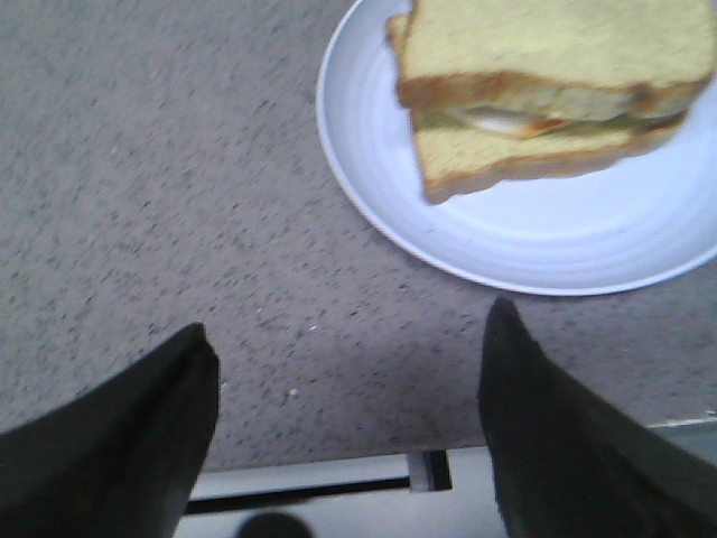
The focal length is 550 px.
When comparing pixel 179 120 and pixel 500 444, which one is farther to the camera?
pixel 179 120

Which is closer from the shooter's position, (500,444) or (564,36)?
(500,444)

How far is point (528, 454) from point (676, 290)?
20.1cm

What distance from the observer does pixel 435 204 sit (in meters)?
0.283

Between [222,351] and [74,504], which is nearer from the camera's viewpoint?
[74,504]

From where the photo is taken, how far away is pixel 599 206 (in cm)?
27.2

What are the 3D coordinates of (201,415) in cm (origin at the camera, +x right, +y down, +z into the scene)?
(-2.9, 3.1, 10.1)

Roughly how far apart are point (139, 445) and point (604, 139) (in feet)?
0.815

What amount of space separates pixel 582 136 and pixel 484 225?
0.062 m

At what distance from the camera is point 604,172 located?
279 millimetres

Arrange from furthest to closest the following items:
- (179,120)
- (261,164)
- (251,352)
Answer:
(179,120) > (261,164) > (251,352)

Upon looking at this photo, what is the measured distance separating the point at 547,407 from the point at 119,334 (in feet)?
0.846

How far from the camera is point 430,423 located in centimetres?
24.9

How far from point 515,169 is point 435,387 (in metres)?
0.113

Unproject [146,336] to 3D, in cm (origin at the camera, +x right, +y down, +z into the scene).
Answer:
(-11.1, 4.8, 28.9)

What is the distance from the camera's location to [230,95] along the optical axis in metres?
0.341

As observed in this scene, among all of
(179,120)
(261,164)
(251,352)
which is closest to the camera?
(251,352)

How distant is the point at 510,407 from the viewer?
10.0 centimetres

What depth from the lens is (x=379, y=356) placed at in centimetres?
26.4

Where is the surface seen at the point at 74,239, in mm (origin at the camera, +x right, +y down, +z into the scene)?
(-164, -3, 319)

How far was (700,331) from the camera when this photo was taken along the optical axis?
9.69 inches

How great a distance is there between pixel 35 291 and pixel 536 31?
0.965ft

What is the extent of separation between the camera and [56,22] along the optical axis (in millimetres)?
392
